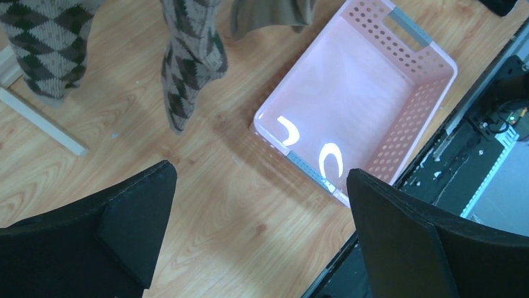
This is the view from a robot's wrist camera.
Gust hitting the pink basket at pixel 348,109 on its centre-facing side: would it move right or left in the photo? right
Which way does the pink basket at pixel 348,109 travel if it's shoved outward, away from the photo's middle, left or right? right
